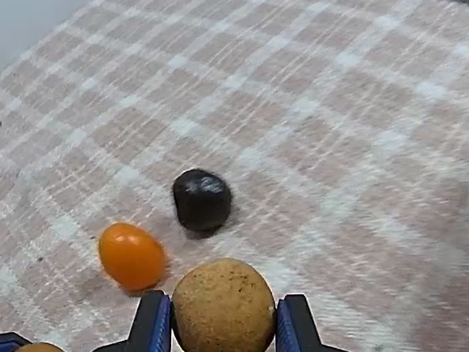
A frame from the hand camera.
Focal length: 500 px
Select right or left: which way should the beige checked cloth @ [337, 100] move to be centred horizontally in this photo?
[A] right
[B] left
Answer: B
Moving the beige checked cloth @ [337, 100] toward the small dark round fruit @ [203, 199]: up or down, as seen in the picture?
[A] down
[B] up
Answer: A
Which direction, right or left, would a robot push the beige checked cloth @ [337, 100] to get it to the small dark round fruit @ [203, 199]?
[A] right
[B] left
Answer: B
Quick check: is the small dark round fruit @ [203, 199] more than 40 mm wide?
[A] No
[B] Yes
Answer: A
